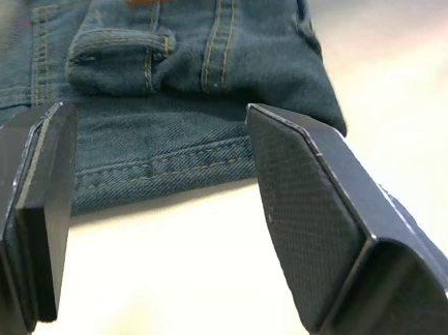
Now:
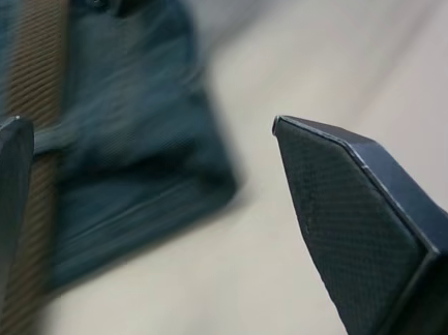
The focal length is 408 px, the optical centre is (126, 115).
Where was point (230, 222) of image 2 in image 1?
hidden
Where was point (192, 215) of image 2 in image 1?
hidden
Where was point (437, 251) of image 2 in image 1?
on the gripper
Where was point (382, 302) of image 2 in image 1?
on the gripper
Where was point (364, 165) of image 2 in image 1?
on the gripper
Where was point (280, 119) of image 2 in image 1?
on the gripper
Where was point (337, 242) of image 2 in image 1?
on the gripper
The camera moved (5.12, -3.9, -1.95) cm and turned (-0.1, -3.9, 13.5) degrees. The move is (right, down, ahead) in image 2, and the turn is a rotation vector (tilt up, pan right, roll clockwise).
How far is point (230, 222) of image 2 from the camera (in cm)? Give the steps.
Match in image 1: hidden, so can't triangulate
Depth by eye ≈ 16.2 cm
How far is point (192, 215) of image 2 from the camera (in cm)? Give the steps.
Match in image 1: hidden, so can't triangulate
Depth by eye ≈ 17.0 cm
